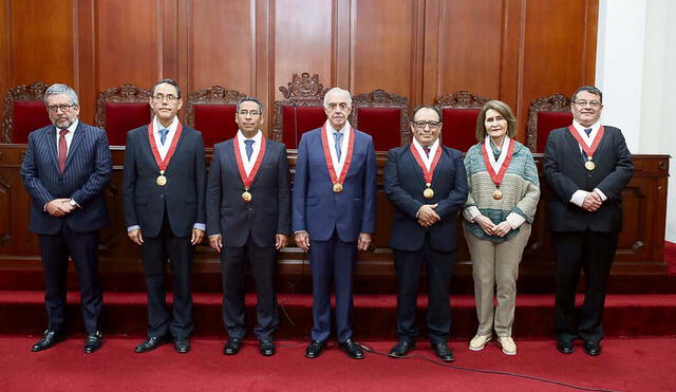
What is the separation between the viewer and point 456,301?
3281 mm

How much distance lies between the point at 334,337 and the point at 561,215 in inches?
57.1

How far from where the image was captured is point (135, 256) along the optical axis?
11.1 ft

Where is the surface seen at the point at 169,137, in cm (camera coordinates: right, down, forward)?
(-91, -31, 289)

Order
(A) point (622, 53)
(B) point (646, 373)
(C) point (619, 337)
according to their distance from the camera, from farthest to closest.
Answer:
(A) point (622, 53), (C) point (619, 337), (B) point (646, 373)

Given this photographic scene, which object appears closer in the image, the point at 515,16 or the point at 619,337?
the point at 619,337

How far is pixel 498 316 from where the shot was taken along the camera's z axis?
2.96m

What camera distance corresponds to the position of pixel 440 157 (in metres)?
2.84

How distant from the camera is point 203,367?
2695 millimetres

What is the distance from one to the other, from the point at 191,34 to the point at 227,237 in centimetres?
321

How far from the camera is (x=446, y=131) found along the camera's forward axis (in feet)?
16.9

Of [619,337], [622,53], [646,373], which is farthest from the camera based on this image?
[622,53]

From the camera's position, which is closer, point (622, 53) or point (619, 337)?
point (619, 337)

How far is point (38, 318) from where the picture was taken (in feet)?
10.3

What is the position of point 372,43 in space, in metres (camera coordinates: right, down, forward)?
(0.34, -1.52, 5.35)

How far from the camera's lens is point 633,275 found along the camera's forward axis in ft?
11.5

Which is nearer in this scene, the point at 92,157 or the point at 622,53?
the point at 92,157

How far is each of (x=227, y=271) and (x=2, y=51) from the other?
4.00 meters

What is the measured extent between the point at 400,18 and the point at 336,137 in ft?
9.72

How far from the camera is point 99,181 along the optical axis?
2.88 metres

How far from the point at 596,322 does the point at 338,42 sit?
355cm

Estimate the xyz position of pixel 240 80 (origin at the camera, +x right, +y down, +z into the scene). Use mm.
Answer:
(-977, -1152, 5336)

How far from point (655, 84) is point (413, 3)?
8.41 feet
